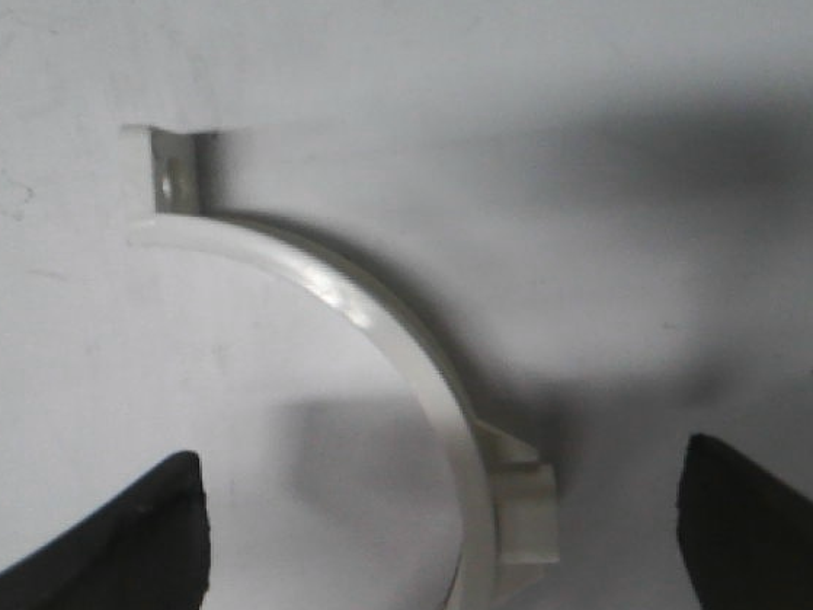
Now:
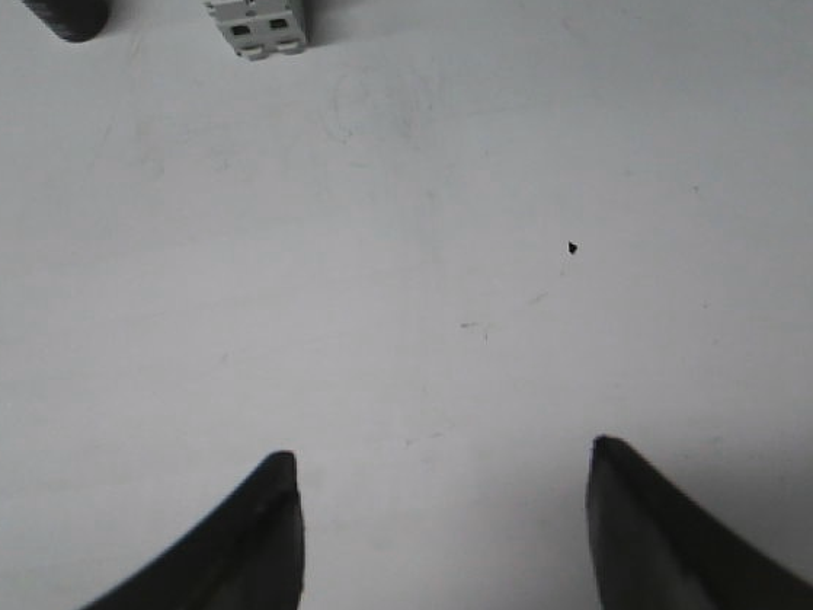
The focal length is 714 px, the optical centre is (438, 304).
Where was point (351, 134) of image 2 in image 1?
[36, 212]
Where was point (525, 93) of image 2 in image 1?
[435, 124]
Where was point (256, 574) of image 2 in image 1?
on the gripper
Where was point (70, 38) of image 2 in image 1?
out of view
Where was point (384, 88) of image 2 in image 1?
[105, 94]
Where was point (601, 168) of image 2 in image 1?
[596, 314]
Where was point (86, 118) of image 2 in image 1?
out of view
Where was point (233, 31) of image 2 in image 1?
out of view
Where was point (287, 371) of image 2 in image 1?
out of view
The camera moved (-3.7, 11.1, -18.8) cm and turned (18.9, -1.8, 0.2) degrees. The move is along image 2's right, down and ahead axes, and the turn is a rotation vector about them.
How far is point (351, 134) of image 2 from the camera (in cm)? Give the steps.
In image 1: (36, 212)
Lens distortion: small
Without the rotation = (36, 212) rotated by (-18.9, 1.8, -0.2) degrees = (60, 451)
Parallax in y = 451 − 134 = 317 px
Pixels from centre = 451 − 304 = 147 px
Depth = (focal length × move down − pixels from centre × move ahead) / parallax = (714 × 11.1 − 147 × (-18.8)) / 317 = (7925.4 − (-2763.6)) / 317 = 10689 / 317 = 33.7 cm
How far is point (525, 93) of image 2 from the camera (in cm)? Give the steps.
In image 1: (435, 124)
Lens distortion: small
Without the rotation = (435, 124) rotated by (-18.9, 1.8, -0.2) degrees = (457, 363)
Parallax in y = 363 − 93 = 270 px
Pixels from centre = 363 − 304 = 59 px
Depth = (focal length × move down − pixels from centre × move ahead) / parallax = (714 × 11.1 − 59 × (-18.8)) / 270 = (7925.4 − (-1109.2)) / 270 = 9034.6 / 270 = 33.5 cm
